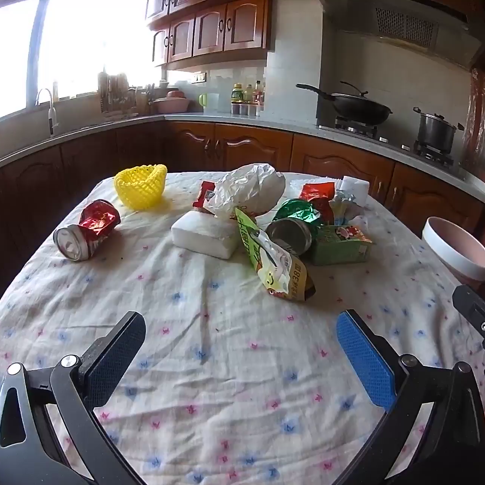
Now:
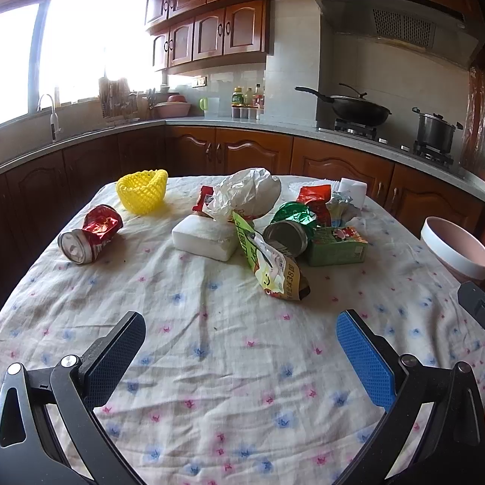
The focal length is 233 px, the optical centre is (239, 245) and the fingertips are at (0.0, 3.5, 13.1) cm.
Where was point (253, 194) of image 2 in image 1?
[257, 190]
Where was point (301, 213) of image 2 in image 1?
[304, 210]
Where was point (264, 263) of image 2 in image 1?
[268, 262]
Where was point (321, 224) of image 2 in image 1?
[324, 222]
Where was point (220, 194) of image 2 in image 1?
[222, 190]
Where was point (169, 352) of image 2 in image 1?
[169, 355]
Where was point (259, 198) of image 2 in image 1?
[263, 194]
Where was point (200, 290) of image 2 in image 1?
[200, 289]
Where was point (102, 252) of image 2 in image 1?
[98, 249]
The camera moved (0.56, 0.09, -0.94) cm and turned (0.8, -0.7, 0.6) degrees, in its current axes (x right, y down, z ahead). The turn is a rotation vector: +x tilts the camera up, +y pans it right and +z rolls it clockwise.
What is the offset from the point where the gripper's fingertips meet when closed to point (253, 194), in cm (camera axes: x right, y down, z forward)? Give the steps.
In image 1: (257, 190)
Lens distortion: small
With the camera's turn undone = (257, 190) rotated by (-0.8, 0.7, -0.6) degrees = (259, 193)
Shift in x = 259 − 253 = 6 px, too small to triangulate
Depth ≈ 24.3 cm
Right of the camera ≈ 1.6 cm
Down from the camera ≈ -5.5 cm
Offset = (right, down, depth) − fingertips = (1.6, -5.5, 24.3) − (0.0, 3.5, 13.1) = (1.6, -9.0, 11.2) cm
Between the fingers? no
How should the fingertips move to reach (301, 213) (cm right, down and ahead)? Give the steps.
In image 1: (304, 210)
Lens distortion: small
With the camera's turn undone = (304, 210) rotated by (-0.8, 0.7, -0.6) degrees = (307, 213)
Shift in x = 307 − 301 = 6 px, too small to triangulate
Depth ≈ 31.0 cm
Right of the camera ≈ 8.6 cm
Down from the camera ≈ -4.5 cm
Offset = (right, down, depth) − fingertips = (8.6, -4.5, 31.0) − (0.0, 3.5, 13.1) = (8.6, -8.0, 17.9) cm
Between the fingers? no
